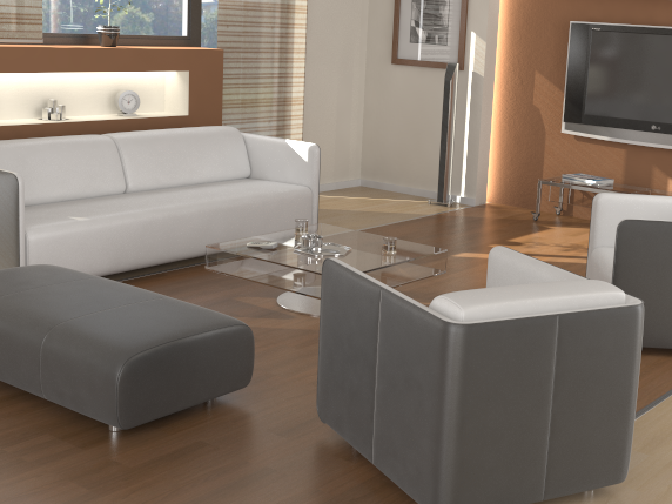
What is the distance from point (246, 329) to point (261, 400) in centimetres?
30

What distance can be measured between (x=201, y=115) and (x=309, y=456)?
4.39 m

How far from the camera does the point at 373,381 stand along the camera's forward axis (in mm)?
3451

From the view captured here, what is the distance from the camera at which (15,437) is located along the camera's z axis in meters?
3.78

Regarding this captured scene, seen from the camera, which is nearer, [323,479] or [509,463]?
[509,463]

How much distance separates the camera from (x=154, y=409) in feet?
12.5

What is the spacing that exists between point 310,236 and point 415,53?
374 centimetres

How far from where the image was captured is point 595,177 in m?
7.86

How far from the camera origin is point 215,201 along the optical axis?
6.26 meters

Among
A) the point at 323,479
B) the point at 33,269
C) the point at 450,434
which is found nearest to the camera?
the point at 450,434

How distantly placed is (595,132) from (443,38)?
1.52m

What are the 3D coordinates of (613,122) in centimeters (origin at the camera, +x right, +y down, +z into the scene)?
(214, -99, 784)

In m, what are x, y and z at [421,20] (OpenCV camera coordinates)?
(0.71, -1.94, 8.65)

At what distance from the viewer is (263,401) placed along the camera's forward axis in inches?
164

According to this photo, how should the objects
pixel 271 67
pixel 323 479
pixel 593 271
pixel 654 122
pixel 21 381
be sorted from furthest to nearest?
pixel 271 67, pixel 654 122, pixel 593 271, pixel 21 381, pixel 323 479

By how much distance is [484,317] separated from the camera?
308cm

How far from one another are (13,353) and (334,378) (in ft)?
4.01

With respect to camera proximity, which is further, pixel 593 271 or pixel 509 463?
pixel 593 271

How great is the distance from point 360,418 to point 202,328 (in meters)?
0.76

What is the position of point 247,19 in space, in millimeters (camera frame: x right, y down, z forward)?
(-668, -1762, 7912)

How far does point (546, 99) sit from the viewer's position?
829 cm

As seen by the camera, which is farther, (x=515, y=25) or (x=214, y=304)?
(x=515, y=25)

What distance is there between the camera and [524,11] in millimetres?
8300
